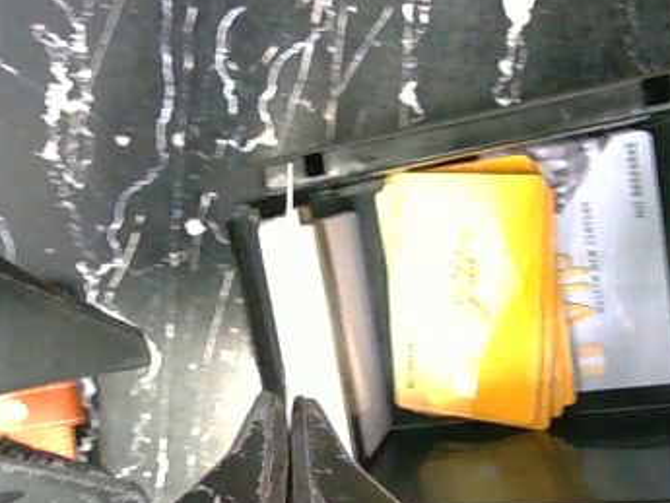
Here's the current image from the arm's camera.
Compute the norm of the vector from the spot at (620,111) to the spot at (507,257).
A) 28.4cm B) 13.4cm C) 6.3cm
C) 6.3cm

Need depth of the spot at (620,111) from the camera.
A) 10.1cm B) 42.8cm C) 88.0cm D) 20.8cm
D) 20.8cm

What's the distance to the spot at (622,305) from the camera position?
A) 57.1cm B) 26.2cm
B) 26.2cm

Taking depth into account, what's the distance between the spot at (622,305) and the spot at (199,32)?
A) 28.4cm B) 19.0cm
B) 19.0cm

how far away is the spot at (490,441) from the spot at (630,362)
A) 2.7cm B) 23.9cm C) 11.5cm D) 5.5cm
D) 5.5cm

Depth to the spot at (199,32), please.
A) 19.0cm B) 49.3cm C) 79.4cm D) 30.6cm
D) 30.6cm

